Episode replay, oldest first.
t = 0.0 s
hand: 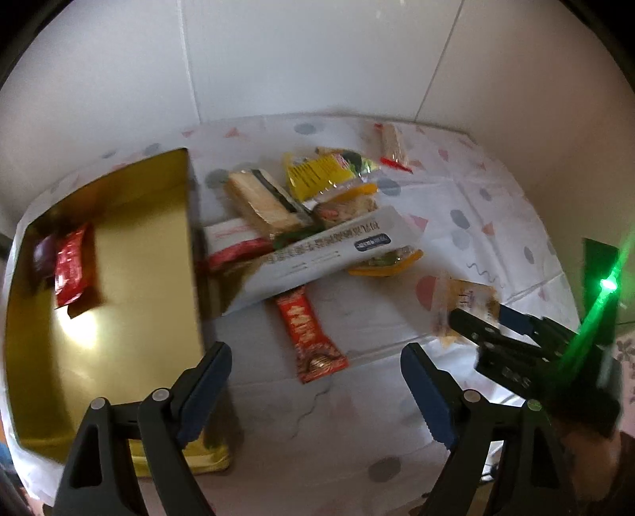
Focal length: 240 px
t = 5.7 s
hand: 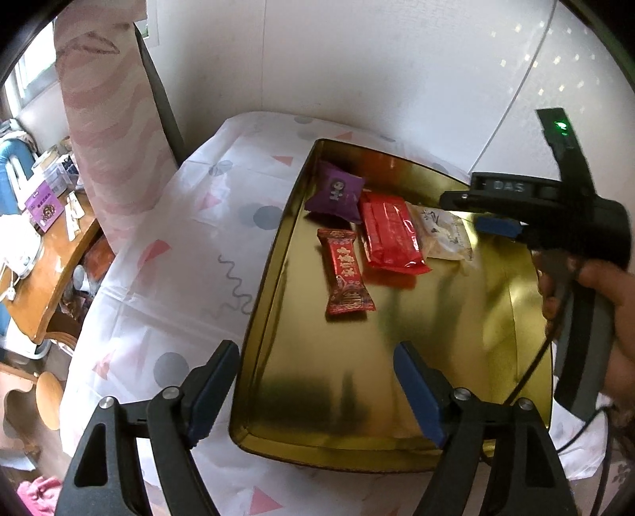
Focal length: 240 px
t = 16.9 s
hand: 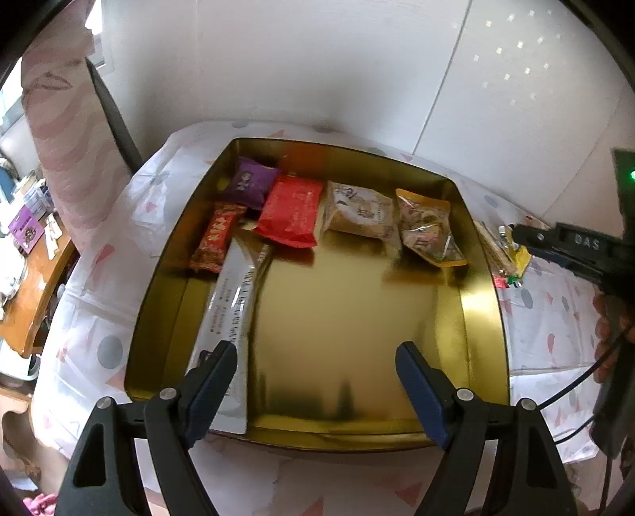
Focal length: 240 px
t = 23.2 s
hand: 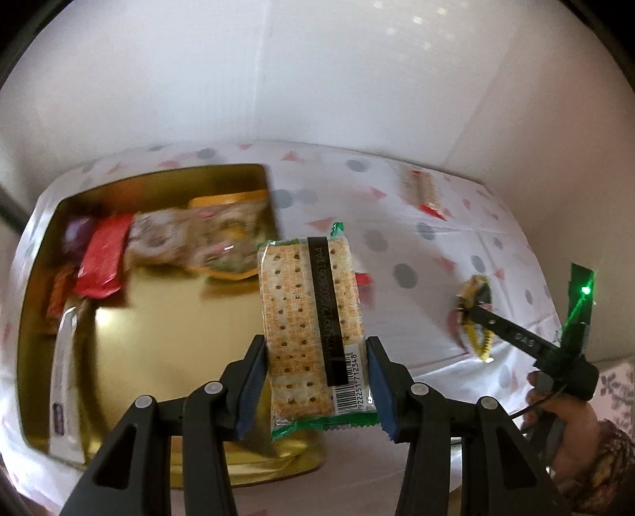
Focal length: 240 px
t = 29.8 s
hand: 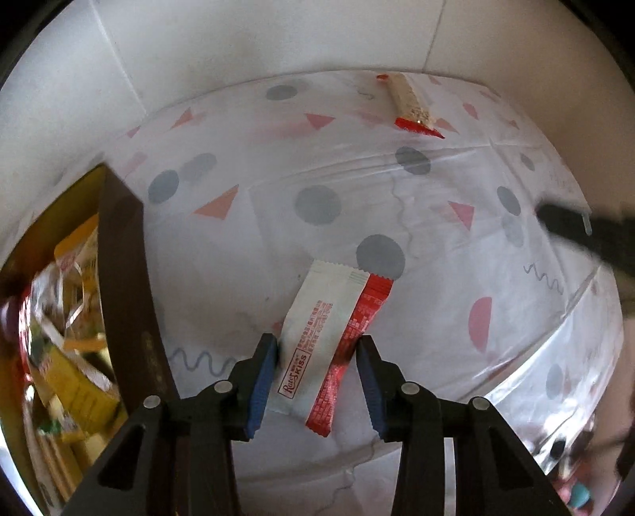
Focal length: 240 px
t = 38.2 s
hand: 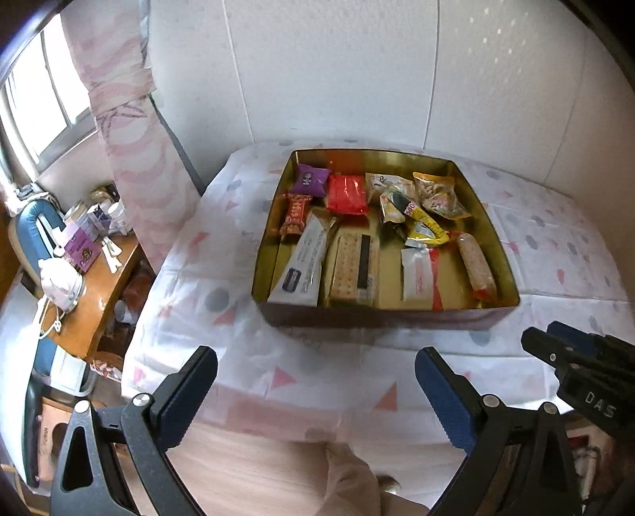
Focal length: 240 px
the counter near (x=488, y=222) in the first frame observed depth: 27.3 cm.
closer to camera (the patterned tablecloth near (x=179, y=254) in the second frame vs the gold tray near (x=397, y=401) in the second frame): The gold tray.
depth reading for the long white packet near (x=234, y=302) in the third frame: 17.1 cm.
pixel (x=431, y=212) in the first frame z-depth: 26.0 cm.
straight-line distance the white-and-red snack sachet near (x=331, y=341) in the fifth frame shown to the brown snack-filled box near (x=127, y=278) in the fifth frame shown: 13.4 cm.
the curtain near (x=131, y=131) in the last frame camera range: 25.2 cm.
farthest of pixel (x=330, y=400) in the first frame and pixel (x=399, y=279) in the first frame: Pixel (x=399, y=279) in the first frame.
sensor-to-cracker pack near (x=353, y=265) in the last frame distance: 25.6 cm.
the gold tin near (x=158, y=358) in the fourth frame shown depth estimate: 16.9 cm.
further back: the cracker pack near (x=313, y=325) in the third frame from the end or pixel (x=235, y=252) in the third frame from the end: Pixel (x=235, y=252) in the third frame from the end.
